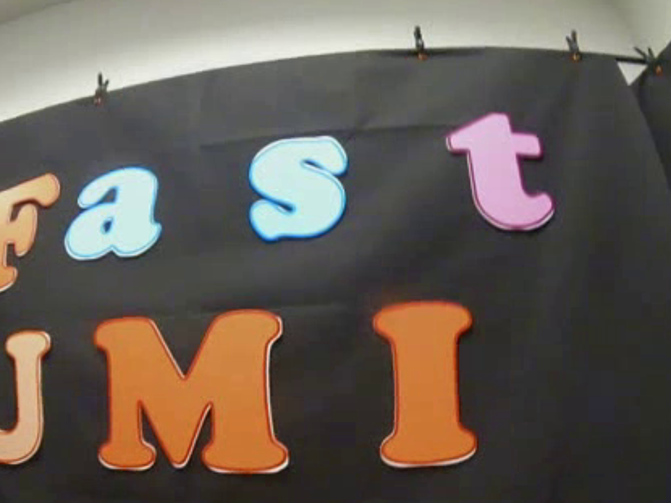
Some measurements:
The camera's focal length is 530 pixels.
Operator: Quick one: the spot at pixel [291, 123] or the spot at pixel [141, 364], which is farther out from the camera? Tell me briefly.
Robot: The spot at pixel [291, 123], it's more distant.
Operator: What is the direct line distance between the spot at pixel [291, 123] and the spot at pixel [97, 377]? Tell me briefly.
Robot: Around 25.9 inches, point to point.
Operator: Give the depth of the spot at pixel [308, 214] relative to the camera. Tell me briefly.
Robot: I'd say 36.0 inches.
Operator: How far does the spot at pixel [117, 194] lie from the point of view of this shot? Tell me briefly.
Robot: 38.6 inches, roughly.
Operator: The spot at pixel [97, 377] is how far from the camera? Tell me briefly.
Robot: Around 32.9 inches.
